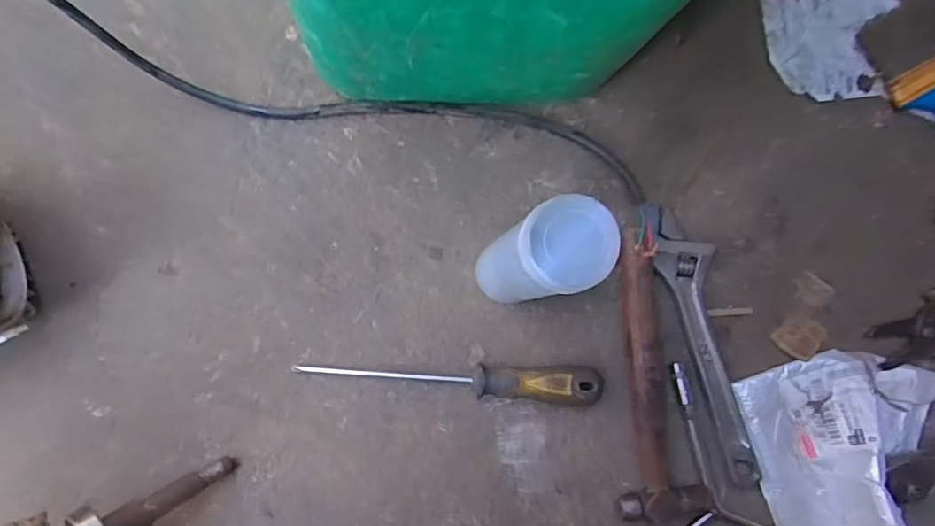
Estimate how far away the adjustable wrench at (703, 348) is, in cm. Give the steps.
Opposite edges: (683, 235), (733, 485)
Physical size across the view ≈ 22.0 cm
Size in the image = sqrt((733 - 683)^2 + (485 - 235)^2) = 255 px
Focal length ≈ 560 px
Distance = focal length * physical size / size in the image = 560 * 22.0 / 255 = 48.3 cm
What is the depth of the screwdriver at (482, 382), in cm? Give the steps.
Opposite edges: (295, 372), (600, 374)
Physical size across the view ≈ 24.8 cm
Size in the image = sqrt((600 - 295)^2 + (374 - 372)^2) = 305 px
Distance = focal length * physical size / size in the image = 560 * 24.8 / 305 = 45.5 cm
